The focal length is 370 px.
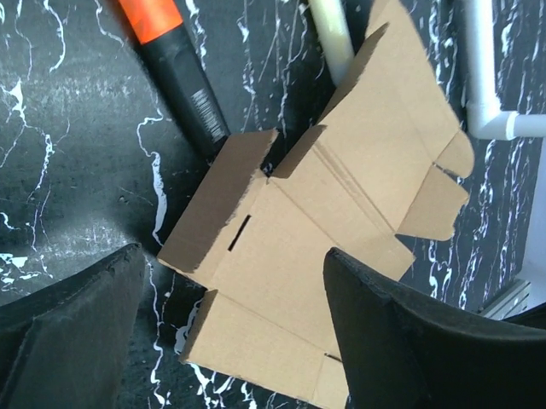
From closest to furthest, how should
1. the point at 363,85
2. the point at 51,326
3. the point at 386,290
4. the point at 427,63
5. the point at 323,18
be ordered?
the point at 51,326 < the point at 386,290 < the point at 323,18 < the point at 363,85 < the point at 427,63

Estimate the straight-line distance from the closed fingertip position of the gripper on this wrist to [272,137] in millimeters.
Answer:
74

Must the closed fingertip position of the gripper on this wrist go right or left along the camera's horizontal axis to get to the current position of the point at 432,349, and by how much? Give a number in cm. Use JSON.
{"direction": "right", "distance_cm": 4.5}

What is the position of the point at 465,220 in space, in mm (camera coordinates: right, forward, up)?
(269, 543, -22)

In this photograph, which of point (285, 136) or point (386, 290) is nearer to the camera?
point (386, 290)

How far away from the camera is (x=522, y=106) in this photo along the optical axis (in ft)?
2.006

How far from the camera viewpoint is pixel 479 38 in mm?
416

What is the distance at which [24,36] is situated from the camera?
0.158m

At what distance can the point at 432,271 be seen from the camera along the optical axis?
1.637 ft

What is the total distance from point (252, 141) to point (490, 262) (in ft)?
1.945

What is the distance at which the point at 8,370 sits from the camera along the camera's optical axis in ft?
0.187

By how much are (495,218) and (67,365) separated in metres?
0.679

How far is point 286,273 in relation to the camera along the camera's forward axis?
30.7 centimetres

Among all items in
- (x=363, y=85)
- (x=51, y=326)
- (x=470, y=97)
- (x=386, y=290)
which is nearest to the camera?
(x=51, y=326)

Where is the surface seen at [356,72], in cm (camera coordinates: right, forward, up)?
(6.2, 28.4, 10.0)

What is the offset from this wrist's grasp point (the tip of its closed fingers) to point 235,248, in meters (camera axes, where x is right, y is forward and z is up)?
(-0.011, 0.116, -0.013)

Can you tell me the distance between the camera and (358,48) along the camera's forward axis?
317 millimetres

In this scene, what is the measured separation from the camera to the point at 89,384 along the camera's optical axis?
9.0 centimetres

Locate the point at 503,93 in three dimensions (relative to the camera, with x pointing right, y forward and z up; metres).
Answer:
(0.325, 0.552, 0.158)

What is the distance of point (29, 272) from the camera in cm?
17.6

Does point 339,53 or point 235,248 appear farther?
point 339,53

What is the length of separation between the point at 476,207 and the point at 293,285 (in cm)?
37.4

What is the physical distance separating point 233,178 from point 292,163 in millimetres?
74

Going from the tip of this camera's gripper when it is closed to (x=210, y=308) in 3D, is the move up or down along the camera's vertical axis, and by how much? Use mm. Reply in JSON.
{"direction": "down", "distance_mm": 53}

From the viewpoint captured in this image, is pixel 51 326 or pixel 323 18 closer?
pixel 51 326

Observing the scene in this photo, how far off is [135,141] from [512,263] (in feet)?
2.506

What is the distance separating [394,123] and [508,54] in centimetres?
31.3
